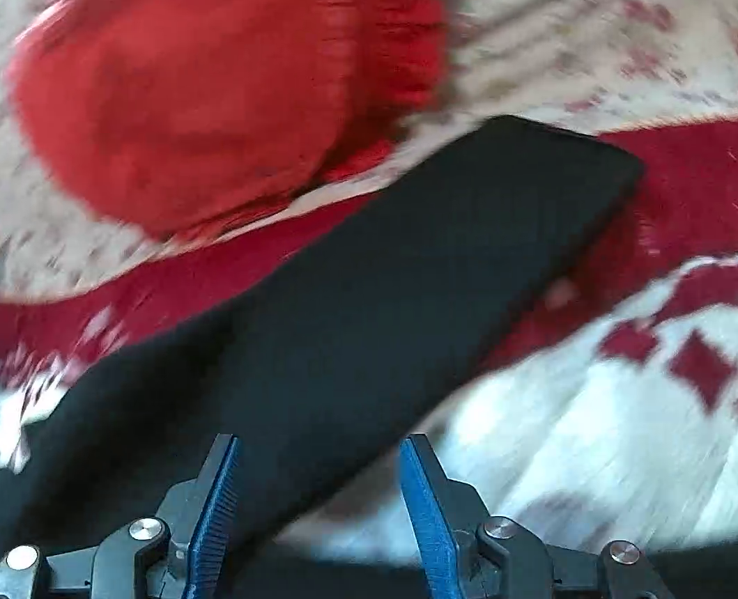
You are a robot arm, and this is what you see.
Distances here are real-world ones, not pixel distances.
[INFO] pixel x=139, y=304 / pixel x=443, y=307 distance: 22.3 cm
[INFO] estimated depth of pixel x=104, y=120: 29.1 cm
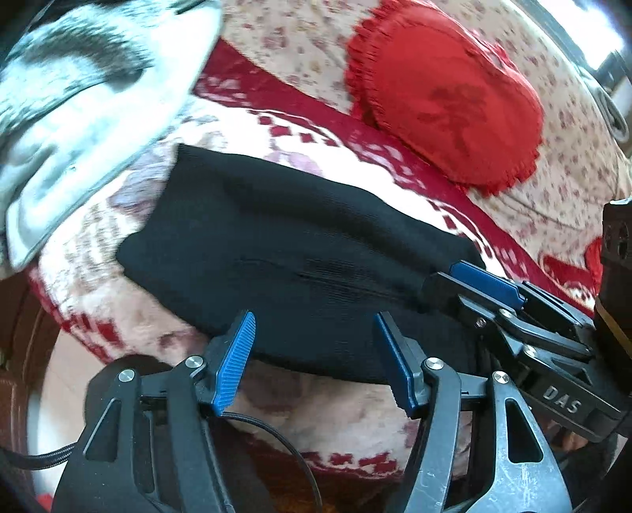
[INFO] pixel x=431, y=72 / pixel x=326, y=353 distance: 41.7 cm
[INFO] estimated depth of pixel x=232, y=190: 16.0 cm
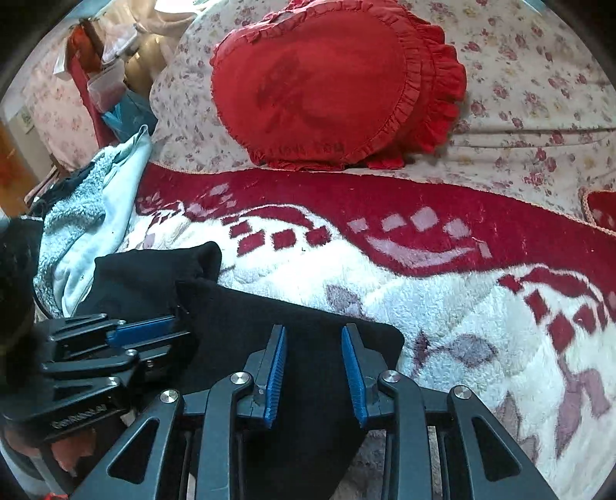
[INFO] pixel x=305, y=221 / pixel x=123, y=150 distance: 67.3 cm
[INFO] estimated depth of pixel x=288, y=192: 25.9 cm
